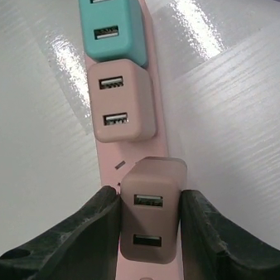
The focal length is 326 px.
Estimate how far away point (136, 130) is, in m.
0.16
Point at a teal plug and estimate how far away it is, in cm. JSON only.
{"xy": [110, 17], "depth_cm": 15.7}
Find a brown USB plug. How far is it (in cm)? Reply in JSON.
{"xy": [150, 221], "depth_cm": 13.4}
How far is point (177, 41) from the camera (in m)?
0.22
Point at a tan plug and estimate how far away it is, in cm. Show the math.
Pixel: (123, 103)
Edges: (117, 59), (126, 141)
Size in pixels = √((126 - 117)² + (141 - 59)²) = 82 px
Actual size ≈ 4.0 cm
Depth = focal length × actual size / size in pixels = 326 × 4.0 / 82 = 15.9 cm
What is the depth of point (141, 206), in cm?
13.4
